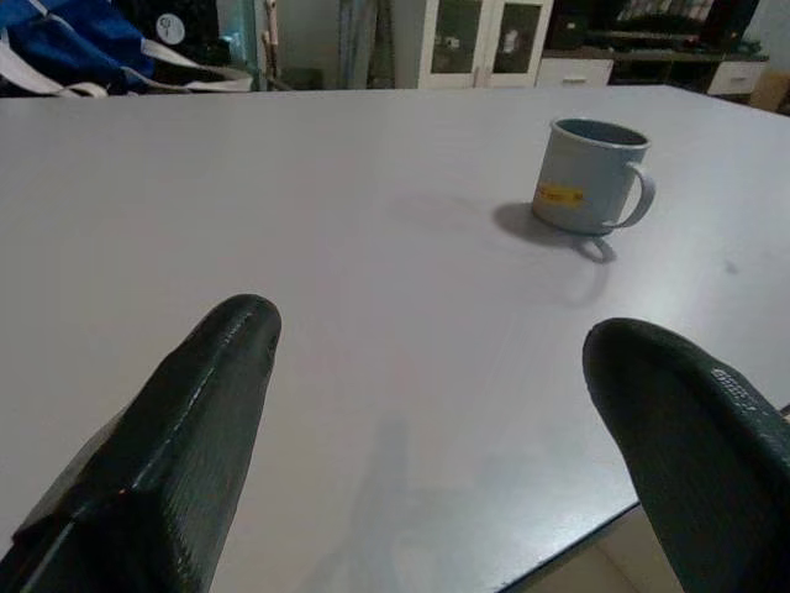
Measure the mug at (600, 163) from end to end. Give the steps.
True size ~ 10.6 cm
Edges: (583, 235), (611, 122)
Apparent size = sqrt((611 - 583)**2 + (235 - 122)**2) = 116 px
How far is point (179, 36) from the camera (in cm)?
90.5
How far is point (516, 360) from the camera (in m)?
0.286
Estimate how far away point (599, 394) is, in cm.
10.0
